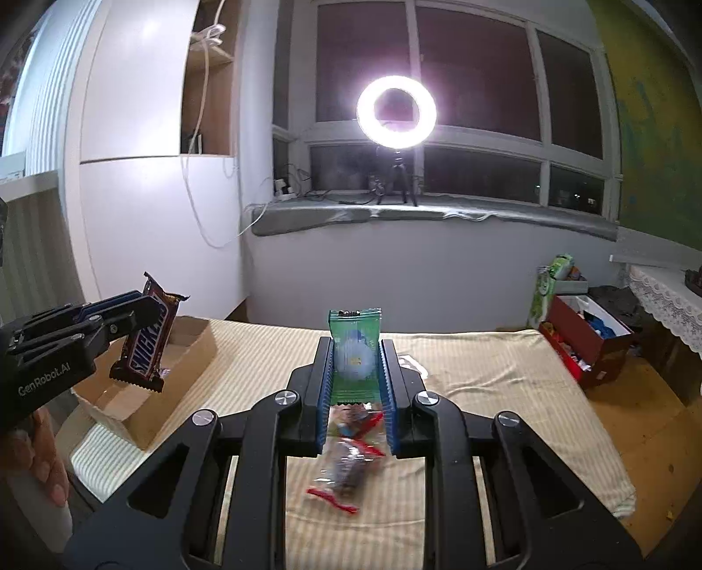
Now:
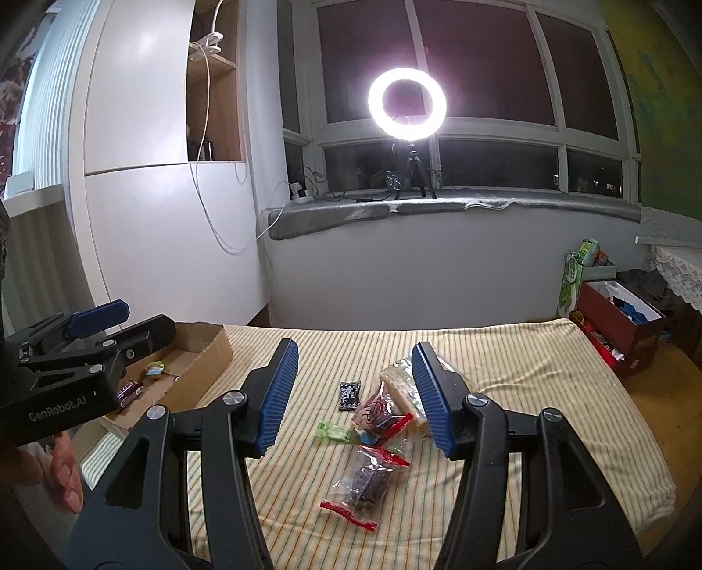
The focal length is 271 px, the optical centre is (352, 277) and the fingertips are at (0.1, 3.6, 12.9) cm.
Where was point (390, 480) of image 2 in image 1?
[368, 468]
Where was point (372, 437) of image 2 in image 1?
[351, 430]
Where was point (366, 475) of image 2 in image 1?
[347, 464]
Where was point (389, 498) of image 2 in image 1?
[368, 484]
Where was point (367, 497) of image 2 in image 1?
[348, 484]
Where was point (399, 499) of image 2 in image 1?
[376, 485]
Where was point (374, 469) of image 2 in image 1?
[354, 459]
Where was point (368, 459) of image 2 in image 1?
[348, 450]
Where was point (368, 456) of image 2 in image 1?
[348, 447]
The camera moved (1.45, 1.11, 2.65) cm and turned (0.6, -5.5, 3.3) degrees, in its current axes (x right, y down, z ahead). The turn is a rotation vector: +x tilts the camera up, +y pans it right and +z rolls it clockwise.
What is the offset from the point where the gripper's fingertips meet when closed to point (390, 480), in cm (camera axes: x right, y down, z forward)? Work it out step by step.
Same point in image 1: (368, 468)
Lens distortion: too large to triangulate
Estimated depth ~ 18.9 cm
Right of the camera ~ 3.4 cm
Down from the camera ~ 18.0 cm
Offset = (right, down, depth) - fingertips = (3.4, 18.0, 18.9) - (0.1, 3.6, 12.9) = (3.3, 14.4, 6.0) cm
If I closed now, would that point be between the fingertips? no
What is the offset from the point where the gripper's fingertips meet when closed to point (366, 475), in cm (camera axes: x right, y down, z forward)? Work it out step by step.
Same point in image 1: (347, 464)
Lens distortion: too large to triangulate
Estimated depth ~ 18.6 cm
Right of the camera ~ 1.2 cm
Down from the camera ~ 17.0 cm
Offset = (right, down, depth) - fingertips = (1.2, 17.0, 18.6) - (0.1, 3.6, 12.9) = (1.1, 13.4, 5.7) cm
If I closed now, would that point be between the fingertips? no
